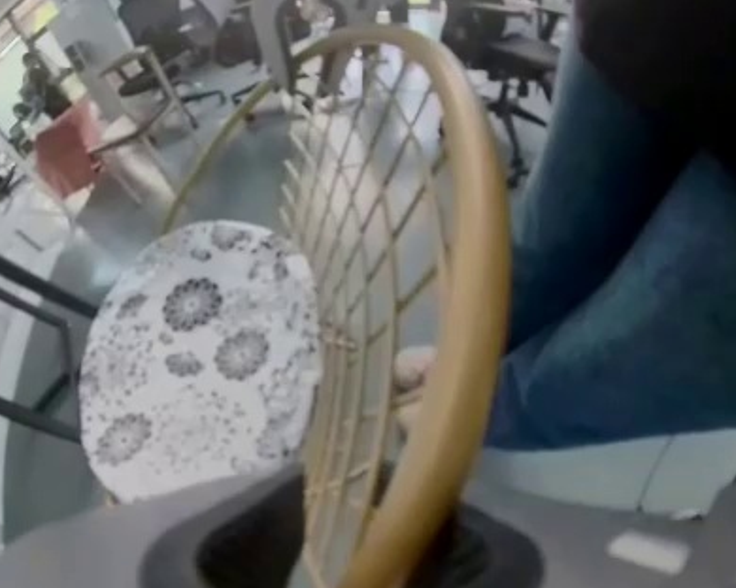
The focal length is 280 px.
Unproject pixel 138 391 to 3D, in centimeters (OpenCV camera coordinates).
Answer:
(-31.8, 13.1, 30.6)

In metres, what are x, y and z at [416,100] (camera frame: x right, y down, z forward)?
(0.342, -1.298, 1.746)

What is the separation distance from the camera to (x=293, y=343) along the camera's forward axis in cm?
33.0

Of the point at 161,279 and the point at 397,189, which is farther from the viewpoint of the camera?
the point at 397,189

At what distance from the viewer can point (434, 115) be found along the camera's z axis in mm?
1647

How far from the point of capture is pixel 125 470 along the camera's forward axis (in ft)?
0.761

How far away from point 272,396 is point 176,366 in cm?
15.6

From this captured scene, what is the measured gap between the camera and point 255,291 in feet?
1.202

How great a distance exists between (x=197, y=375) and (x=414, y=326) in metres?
0.712

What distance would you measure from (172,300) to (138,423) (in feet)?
0.614

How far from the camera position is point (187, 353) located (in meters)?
0.338

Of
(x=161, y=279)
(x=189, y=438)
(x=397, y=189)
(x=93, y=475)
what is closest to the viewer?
(x=189, y=438)

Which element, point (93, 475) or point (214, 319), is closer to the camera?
point (214, 319)

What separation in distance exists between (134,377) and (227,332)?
163 mm

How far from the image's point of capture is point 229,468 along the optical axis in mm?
255

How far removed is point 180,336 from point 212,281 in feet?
0.305

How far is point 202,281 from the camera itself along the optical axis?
0.378m

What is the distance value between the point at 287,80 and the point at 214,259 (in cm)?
26.6

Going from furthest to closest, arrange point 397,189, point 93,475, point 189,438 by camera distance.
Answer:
point 397,189 → point 93,475 → point 189,438

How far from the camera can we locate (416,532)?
5.8cm

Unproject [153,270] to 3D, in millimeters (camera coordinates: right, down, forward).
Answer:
(-340, -45, 382)

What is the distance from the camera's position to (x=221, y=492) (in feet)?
0.209
